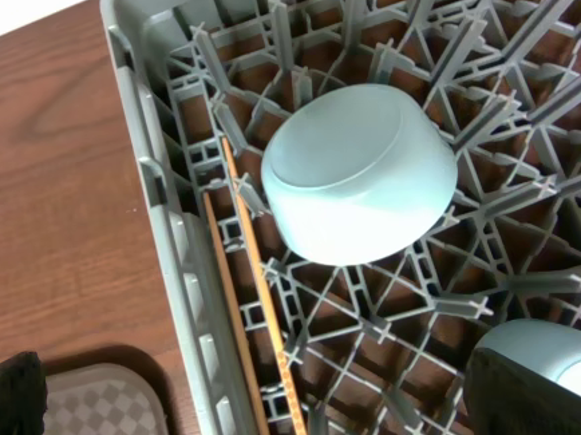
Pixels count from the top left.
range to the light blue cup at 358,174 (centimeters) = 22.6
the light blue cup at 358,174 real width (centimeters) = 10.2
